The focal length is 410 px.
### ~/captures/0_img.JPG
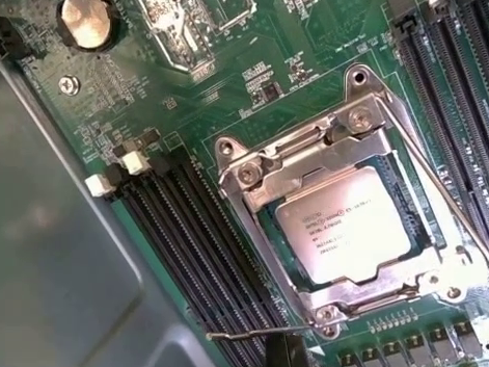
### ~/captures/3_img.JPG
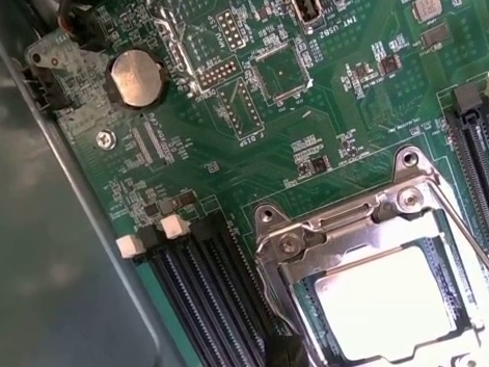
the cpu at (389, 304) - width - 0.043 meters
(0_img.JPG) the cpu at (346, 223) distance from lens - 0.158 meters
